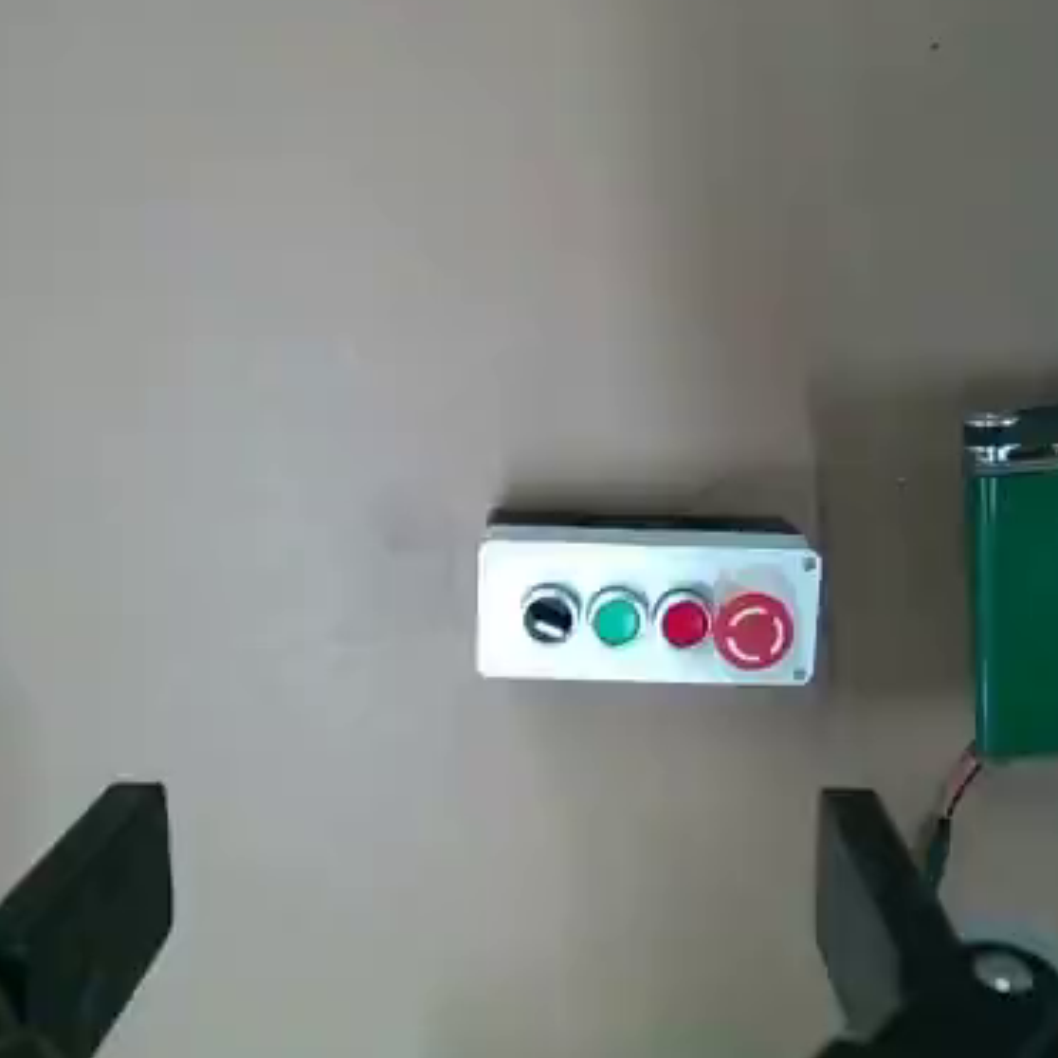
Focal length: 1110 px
Question: Planning a pinch grasp: is the larger narrower than the 2 centimetres finger gap? True or false?
Answer: False.

Question: Please determine how far apart the larger @ [755, 629] and the smaller @ [684, 618] are. In centimeters, please. Roughly is fine. Just the number.
Answer: 3

